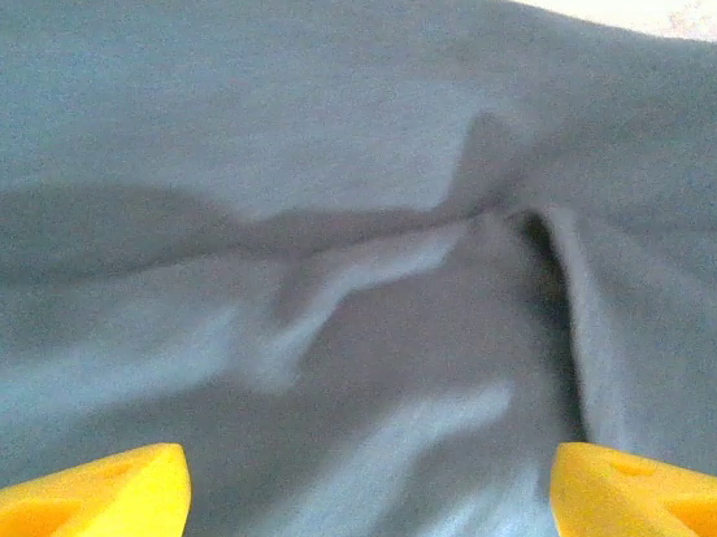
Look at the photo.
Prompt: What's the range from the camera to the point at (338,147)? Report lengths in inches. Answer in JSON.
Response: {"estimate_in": 5.5}

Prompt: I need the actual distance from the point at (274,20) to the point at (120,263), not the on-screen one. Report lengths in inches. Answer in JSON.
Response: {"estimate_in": 2.9}

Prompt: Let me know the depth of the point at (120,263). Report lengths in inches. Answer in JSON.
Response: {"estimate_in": 4.9}

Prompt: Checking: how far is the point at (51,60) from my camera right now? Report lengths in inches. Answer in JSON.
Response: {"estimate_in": 4.6}

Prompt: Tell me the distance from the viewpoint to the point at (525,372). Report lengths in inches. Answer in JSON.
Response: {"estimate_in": 5.9}

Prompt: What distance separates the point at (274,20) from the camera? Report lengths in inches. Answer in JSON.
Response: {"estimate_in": 5.2}

